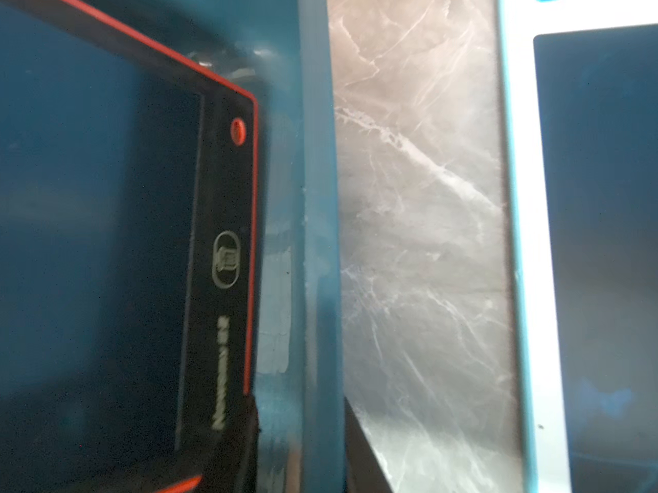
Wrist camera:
**Which direction, left or right as seen in the image, should the red-framed tablet at (36, 162) be nudged to get it farther from the blue-edged white tablet at (649, 55)?**
Left.

**If the camera photo were rotated 360 degrees, which side of the blue-edged white tablet at (649, 55) would the red-framed tablet at (36, 162) appear on: left or right?**
Left.

